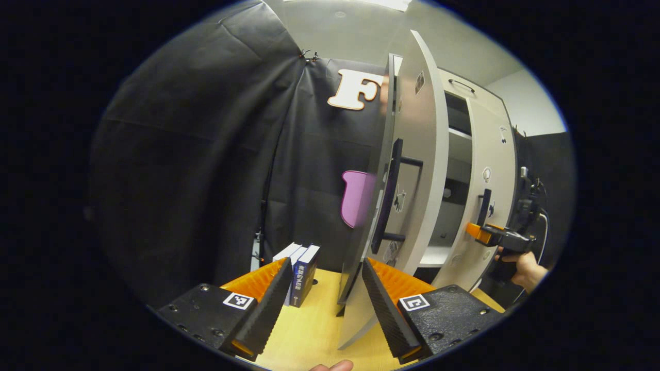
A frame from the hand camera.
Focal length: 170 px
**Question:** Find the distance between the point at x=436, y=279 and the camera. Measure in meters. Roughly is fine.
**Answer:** Close to 0.33 metres.

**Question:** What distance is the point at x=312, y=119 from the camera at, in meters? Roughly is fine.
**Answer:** Somewhere near 0.74 metres.

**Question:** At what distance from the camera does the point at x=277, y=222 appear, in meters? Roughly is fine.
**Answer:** I'd estimate 0.70 metres.

